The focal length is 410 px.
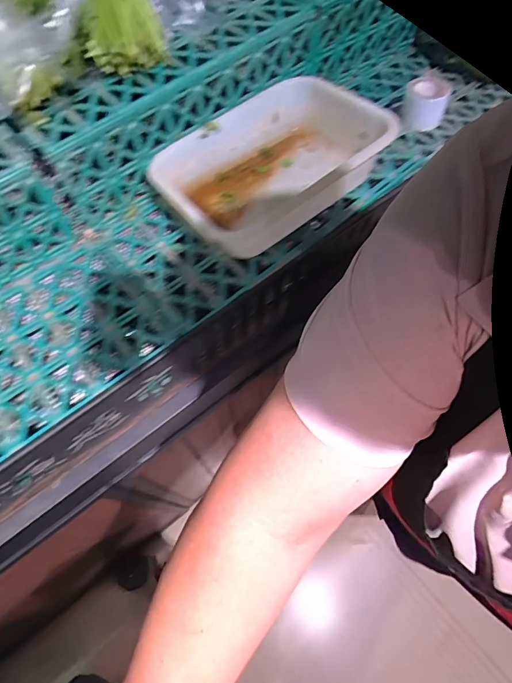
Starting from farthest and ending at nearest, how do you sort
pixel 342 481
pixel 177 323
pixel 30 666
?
pixel 30 666
pixel 177 323
pixel 342 481

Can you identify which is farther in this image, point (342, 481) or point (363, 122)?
point (363, 122)

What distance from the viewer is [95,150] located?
430 millimetres

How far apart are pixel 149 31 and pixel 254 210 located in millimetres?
207

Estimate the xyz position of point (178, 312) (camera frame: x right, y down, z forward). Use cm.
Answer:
(-8.3, -3.1, 44.6)

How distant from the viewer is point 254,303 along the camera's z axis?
453mm

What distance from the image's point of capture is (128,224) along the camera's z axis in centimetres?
51.5

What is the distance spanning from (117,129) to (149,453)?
381 mm

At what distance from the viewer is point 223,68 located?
1.461ft

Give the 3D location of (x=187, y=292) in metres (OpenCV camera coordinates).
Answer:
(-0.075, -0.054, 0.453)

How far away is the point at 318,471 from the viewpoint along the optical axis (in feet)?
0.761

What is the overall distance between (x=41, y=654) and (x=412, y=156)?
1433 millimetres

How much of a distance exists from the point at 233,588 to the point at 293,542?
0.043m

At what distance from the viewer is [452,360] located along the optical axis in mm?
203

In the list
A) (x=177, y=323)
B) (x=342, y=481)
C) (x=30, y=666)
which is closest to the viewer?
(x=342, y=481)

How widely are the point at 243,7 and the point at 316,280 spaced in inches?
12.84

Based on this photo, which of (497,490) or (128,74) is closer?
(497,490)

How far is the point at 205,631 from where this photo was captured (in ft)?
0.785

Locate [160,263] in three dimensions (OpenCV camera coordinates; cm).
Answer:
(-11.6, -9.4, 50.1)

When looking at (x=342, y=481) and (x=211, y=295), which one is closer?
(x=342, y=481)

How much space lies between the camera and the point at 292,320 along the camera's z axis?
0.551 m

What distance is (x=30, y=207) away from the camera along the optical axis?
0.431 m

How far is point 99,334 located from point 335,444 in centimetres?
30.5
